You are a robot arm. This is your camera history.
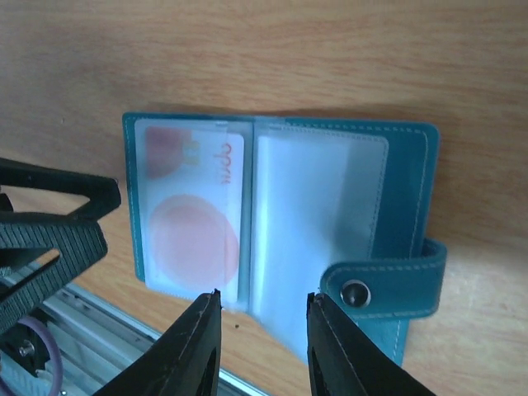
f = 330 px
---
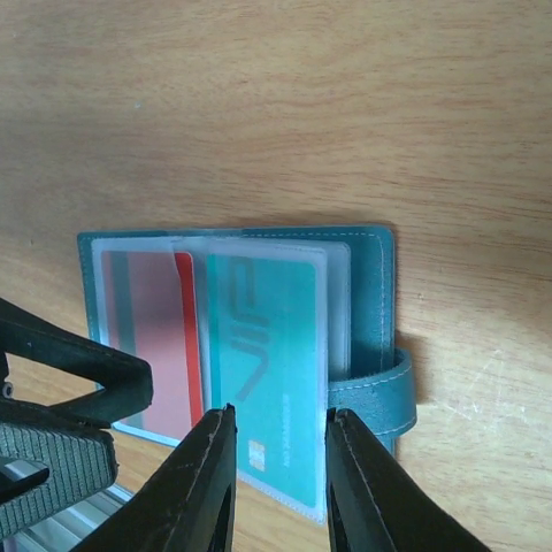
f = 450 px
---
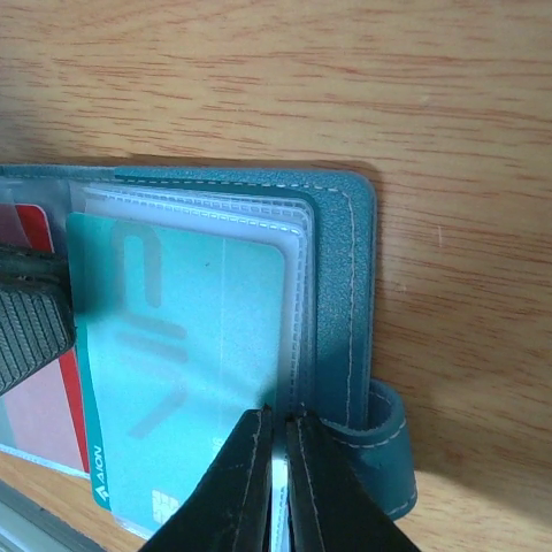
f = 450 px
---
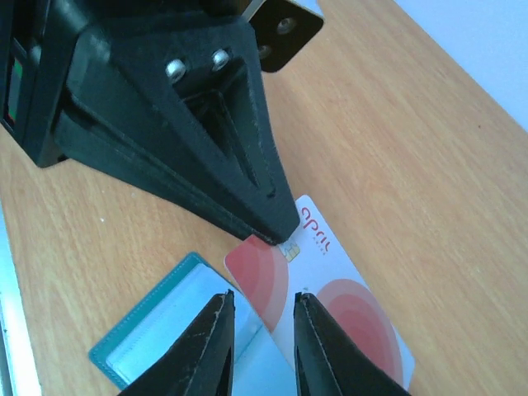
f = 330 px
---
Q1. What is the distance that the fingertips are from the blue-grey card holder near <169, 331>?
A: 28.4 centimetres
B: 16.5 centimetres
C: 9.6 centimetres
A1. B: 16.5 centimetres

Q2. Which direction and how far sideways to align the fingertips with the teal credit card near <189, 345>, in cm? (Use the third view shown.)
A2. left: 2.0 centimetres

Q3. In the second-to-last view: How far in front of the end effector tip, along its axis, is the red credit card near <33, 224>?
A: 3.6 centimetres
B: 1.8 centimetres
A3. A: 3.6 centimetres

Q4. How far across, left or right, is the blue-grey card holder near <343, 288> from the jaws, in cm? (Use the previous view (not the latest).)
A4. right: 1.1 centimetres

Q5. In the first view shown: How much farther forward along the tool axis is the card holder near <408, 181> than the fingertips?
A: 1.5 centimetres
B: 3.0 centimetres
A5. B: 3.0 centimetres

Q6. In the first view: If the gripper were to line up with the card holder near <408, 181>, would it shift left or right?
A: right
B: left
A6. A: right

